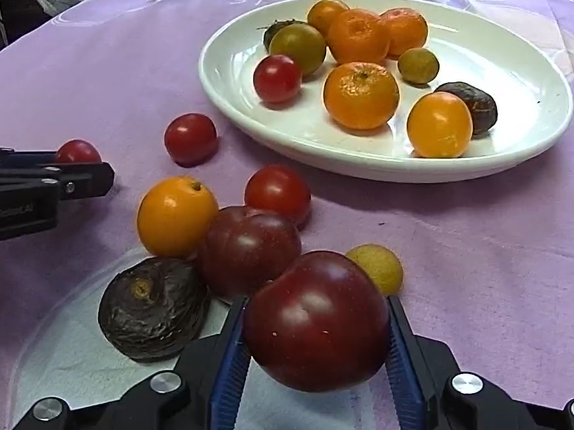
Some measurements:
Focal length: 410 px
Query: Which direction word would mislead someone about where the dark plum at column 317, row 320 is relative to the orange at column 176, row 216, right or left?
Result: left
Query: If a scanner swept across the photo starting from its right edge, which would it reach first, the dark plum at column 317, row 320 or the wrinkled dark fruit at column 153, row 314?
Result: the dark plum
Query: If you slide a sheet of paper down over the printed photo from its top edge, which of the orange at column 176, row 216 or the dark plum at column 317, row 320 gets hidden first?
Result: the orange
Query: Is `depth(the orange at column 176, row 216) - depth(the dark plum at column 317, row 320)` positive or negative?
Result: positive
